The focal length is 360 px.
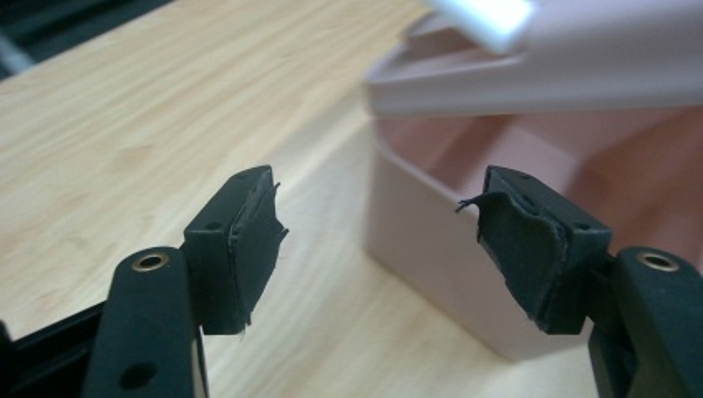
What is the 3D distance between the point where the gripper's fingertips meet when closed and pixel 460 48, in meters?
0.073

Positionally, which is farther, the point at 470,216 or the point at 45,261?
the point at 45,261

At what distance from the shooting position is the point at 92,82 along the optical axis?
369mm

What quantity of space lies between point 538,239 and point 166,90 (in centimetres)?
38.8

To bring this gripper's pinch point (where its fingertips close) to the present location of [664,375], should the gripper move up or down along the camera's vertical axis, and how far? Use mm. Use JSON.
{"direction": "down", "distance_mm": 17}

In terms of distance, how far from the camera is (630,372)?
0.202 feet

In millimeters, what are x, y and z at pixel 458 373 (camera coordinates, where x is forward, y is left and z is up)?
(239, -71, -116)

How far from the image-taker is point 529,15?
10.5cm

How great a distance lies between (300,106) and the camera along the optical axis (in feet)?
1.196

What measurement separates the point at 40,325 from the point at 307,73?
313 millimetres

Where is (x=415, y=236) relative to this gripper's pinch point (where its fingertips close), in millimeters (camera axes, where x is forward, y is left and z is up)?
(96, -27, -14)

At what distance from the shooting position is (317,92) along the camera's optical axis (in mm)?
378

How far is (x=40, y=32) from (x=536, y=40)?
1.978m

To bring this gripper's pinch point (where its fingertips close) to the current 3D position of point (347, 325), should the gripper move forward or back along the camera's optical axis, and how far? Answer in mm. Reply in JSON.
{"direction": "forward", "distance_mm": 139}

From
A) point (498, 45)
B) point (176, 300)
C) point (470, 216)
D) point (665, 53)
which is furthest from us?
point (470, 216)

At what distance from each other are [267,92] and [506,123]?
24.6cm

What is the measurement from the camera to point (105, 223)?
0.285 metres

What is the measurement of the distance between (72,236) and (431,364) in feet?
0.938

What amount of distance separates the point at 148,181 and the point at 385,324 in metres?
0.231

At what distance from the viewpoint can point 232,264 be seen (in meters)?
0.076

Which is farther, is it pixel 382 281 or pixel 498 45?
pixel 382 281

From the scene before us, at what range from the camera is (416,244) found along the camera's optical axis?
0.215 metres

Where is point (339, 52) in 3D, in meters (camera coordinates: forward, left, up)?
(0.414, 0.015, 0.169)

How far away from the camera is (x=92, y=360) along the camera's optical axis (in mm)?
51

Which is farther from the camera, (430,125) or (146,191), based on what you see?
(430,125)

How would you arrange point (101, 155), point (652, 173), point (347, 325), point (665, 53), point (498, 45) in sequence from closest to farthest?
1. point (665, 53)
2. point (498, 45)
3. point (347, 325)
4. point (652, 173)
5. point (101, 155)

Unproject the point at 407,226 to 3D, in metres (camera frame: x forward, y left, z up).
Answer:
(0.209, -0.032, -0.016)
